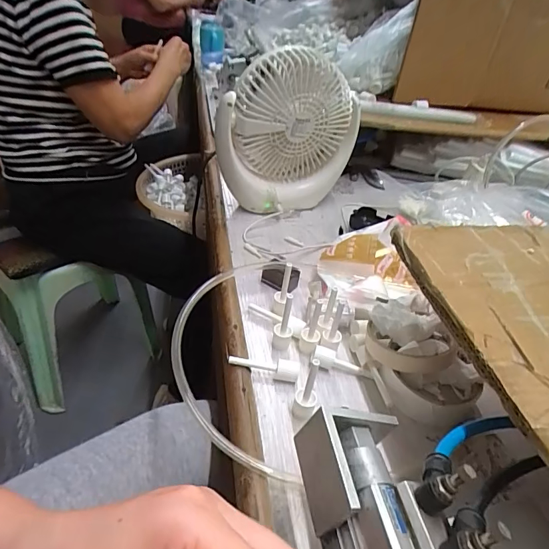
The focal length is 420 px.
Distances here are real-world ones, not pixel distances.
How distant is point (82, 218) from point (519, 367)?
32.49 inches

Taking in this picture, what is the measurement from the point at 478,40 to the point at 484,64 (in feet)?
0.145

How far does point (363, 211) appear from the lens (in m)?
0.614

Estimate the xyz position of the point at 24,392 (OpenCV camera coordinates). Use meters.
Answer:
(-0.472, 0.223, 0.788)

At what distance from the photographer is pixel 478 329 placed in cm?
26.6

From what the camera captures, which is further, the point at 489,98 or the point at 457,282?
the point at 489,98

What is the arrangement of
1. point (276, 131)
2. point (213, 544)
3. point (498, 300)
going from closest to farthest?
point (213, 544) → point (498, 300) → point (276, 131)

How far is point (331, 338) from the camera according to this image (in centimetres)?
40.7

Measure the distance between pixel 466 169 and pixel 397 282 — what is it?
339 mm

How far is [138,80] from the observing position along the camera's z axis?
40.33 inches

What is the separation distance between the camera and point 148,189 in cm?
99.4

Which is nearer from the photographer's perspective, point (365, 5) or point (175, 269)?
point (175, 269)

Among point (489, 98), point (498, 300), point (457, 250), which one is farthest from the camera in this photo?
point (489, 98)

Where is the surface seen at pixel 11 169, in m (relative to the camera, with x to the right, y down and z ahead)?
(-0.499, -0.199, 0.791)

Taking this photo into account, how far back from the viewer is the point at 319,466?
24.0 centimetres

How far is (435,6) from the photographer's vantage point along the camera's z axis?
63.9 cm

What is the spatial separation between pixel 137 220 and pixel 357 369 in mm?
648

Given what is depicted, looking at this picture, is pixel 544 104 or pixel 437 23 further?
pixel 544 104

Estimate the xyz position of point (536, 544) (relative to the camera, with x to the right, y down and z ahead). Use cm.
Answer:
(15.1, 15.6, 24.0)

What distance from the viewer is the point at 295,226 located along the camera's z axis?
601 millimetres

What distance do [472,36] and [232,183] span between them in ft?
1.557

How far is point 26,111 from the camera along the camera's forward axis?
0.742 metres

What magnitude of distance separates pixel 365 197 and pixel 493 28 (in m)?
0.347
